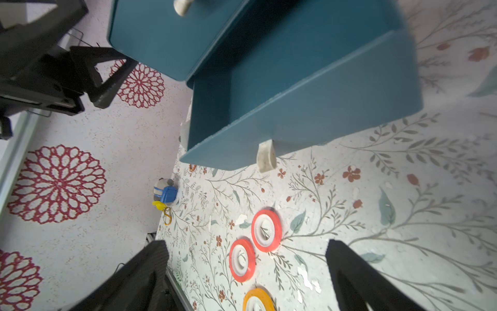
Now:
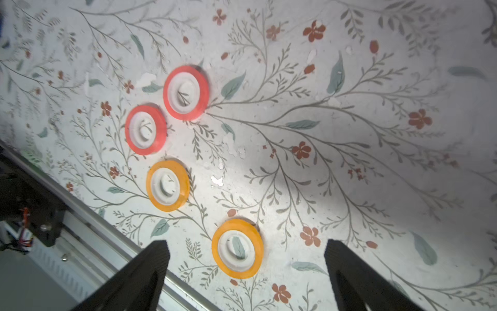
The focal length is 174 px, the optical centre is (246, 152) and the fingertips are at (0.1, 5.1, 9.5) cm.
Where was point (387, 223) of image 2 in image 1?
out of view
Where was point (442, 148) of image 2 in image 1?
out of view
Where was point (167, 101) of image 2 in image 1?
[254, 236]
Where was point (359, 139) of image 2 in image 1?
[443, 279]
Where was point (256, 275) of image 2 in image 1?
out of view
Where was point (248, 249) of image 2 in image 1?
out of view
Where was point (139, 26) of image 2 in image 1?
[237, 185]
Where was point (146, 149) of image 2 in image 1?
[242, 277]
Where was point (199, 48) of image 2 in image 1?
[271, 195]
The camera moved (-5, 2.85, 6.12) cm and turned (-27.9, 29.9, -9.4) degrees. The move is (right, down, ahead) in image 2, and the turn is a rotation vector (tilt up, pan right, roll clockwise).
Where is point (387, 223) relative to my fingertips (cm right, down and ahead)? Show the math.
Match in image 1: out of view, so can't triangulate
Estimated depth ≈ 14.4 cm
Right of the camera ≈ 11.7 cm
Down from the camera ≈ 5.5 cm
From the fingertips = (right, down, depth) - fingertips = (11.7, 5.5, 14.4) - (0.1, 5.1, 9.5) = (11.6, 0.4, 4.9) cm
If I closed now, would that point be between the fingertips? no
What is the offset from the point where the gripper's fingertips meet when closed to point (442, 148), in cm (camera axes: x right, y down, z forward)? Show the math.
Match in image 1: out of view, so can't triangulate
Estimated depth ≈ 13.1 cm
Right of the camera = (x - centre x) · depth / focal length = (442 - 246) · 13.1 / 174 = 14.8 cm
Down from the camera = (y - centre y) · depth / focal length = (148 - 152) · 13.1 / 174 = -0.3 cm
From the fingertips = (right, down, depth) - fingertips = (14.8, -0.3, 13.1) - (0.1, 5.1, 9.5) = (14.7, -5.4, 3.6) cm
If I closed now, would that point be between the fingertips? no
